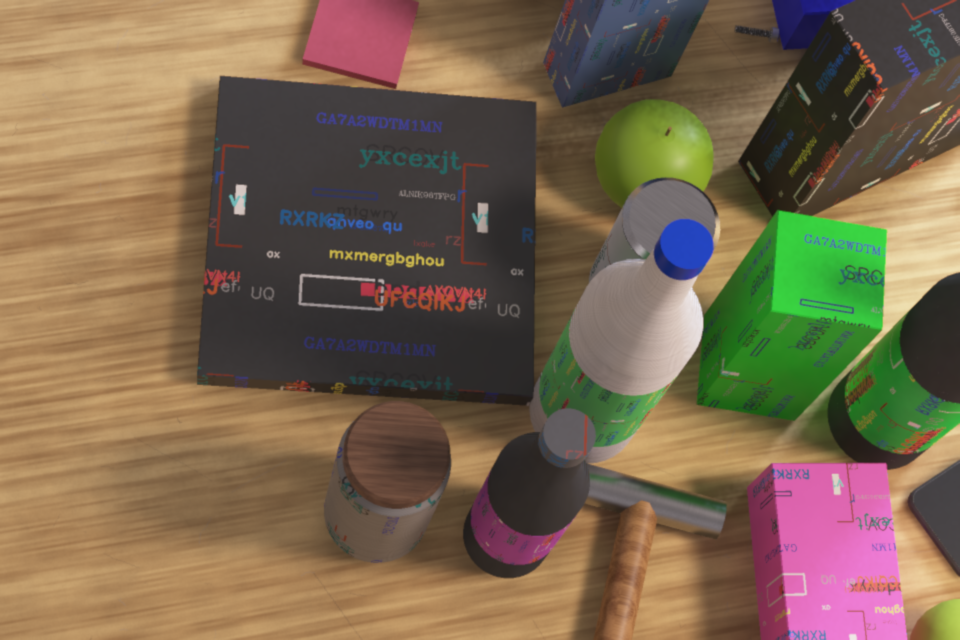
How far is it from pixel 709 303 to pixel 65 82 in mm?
485

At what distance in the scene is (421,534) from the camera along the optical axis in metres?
1.26

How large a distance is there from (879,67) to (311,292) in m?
0.41

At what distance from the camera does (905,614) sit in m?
1.32

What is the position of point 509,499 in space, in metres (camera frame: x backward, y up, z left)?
(-1.159, -0.108, -0.018)

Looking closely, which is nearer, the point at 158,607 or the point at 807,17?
the point at 158,607

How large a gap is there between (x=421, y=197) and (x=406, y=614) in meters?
0.29

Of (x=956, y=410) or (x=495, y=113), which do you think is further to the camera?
(x=495, y=113)

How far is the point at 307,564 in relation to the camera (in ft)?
4.19

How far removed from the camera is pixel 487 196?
136.6 cm

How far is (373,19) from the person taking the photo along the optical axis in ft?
4.65

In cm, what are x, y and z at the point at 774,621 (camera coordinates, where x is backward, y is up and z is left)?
(-127.2, -19.8, -19.4)

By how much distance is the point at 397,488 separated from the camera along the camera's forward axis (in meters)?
1.15

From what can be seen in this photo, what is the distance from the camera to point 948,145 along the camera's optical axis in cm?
144.0

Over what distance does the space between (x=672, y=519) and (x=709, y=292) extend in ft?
0.59

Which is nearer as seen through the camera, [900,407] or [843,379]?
[900,407]

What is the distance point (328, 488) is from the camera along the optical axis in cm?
124.8
